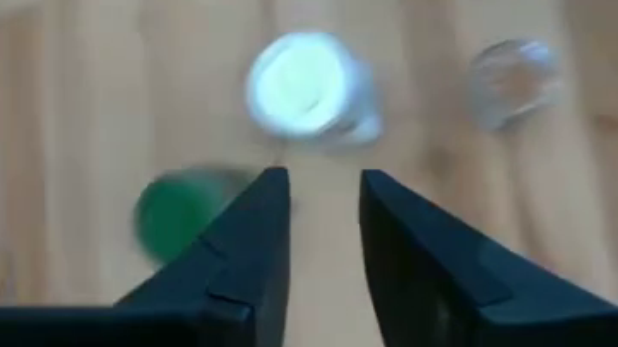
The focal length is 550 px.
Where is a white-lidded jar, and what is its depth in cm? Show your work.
Location: (310, 96)
Edge pixels: (314, 33), (314, 141)
Span in pixels = 141 - 33 = 108 px
Physical span ≈ 5.0 cm
Depth = focal length * physical span / span in pixels = 550 * 5.0 / 108 = 25.5 cm
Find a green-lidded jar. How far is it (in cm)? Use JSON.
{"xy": [185, 197], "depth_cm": 24.9}
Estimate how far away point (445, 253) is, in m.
0.070
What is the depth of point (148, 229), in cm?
25.3
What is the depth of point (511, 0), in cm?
32.5
